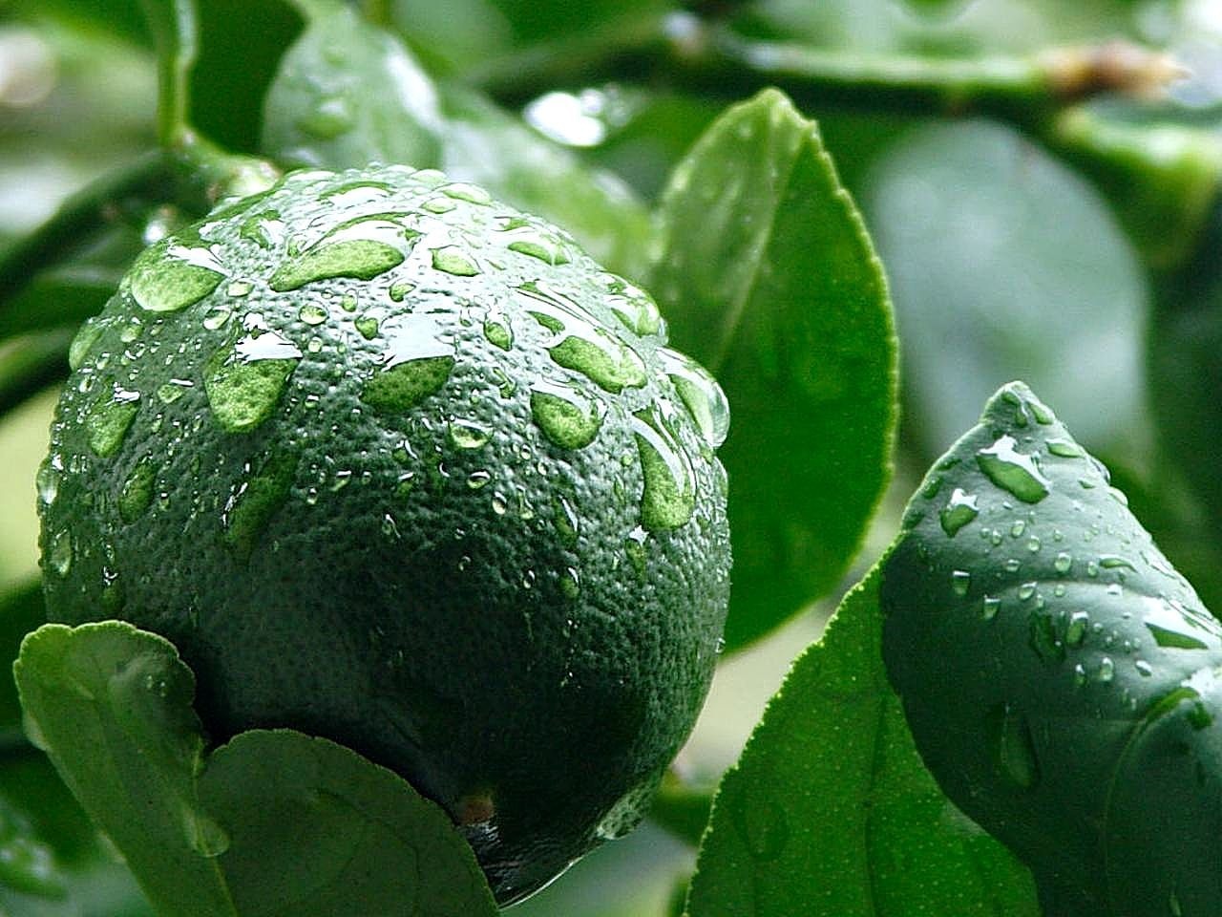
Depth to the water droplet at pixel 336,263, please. 19.1 cm.
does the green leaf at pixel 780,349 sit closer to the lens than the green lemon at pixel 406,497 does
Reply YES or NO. NO.
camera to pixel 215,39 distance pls 28.0 cm.
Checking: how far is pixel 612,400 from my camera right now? 19.0 cm.
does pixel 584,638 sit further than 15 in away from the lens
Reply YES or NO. NO.
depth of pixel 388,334 18.7 cm.
